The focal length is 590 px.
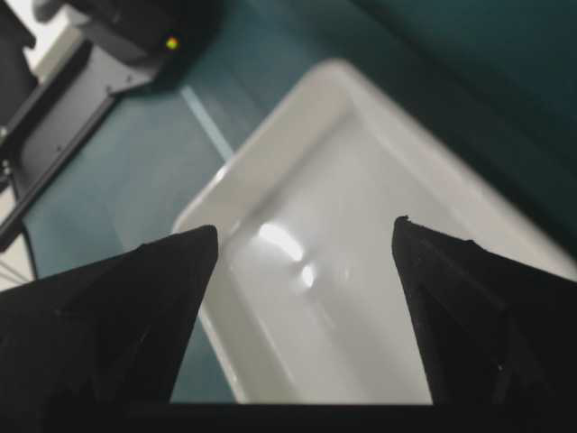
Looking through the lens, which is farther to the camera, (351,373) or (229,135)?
(229,135)

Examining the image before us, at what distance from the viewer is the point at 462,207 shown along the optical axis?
15.83 inches

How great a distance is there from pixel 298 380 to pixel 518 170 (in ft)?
0.697

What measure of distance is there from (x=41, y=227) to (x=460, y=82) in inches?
20.00

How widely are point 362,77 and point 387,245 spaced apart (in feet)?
0.440

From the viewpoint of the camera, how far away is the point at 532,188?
1.287ft

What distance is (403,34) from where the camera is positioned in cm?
49.3

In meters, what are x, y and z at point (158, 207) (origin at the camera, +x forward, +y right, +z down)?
(0.589, -0.132, -0.023)

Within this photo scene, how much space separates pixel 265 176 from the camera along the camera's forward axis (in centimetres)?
50.7

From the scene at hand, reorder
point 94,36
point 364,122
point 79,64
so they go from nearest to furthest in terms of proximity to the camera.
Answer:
point 364,122
point 94,36
point 79,64

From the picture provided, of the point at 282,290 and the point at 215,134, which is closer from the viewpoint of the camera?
the point at 282,290

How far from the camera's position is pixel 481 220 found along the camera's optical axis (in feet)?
1.278

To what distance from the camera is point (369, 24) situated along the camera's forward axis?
515 mm

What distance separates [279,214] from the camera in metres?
0.498

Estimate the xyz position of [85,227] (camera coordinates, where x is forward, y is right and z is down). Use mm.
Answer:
(650, -227, -3)

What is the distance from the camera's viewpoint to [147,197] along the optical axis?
60.5 cm

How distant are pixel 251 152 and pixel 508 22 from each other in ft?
0.721

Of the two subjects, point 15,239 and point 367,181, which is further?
point 15,239

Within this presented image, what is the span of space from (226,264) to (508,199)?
0.237m

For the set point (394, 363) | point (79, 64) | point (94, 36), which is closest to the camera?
point (394, 363)

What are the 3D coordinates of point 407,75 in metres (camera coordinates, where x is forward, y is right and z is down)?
(0.475, 0.094, -0.124)

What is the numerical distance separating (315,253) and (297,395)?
0.356ft

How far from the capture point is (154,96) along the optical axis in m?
0.655
